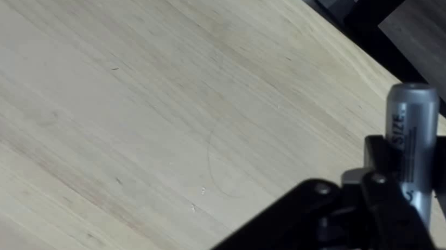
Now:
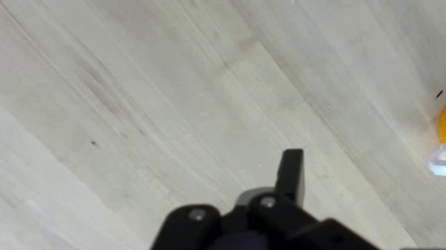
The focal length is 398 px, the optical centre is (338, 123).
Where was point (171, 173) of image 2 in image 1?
out of view
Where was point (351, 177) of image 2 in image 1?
out of view
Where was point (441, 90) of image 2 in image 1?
hidden
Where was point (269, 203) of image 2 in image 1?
on the gripper
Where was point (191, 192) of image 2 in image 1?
out of view
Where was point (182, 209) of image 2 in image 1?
on the gripper
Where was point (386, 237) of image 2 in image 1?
out of view
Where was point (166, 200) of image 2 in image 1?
out of view
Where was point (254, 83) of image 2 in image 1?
out of view
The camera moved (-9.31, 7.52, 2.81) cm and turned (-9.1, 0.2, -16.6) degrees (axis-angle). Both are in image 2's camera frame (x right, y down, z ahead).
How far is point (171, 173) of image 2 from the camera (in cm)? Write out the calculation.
Match in image 1: out of view, so can't triangulate
Estimated depth ~ 30.9 cm
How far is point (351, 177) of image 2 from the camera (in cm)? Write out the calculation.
Match in image 1: out of view, so can't triangulate
Estimated depth ~ 33.7 cm
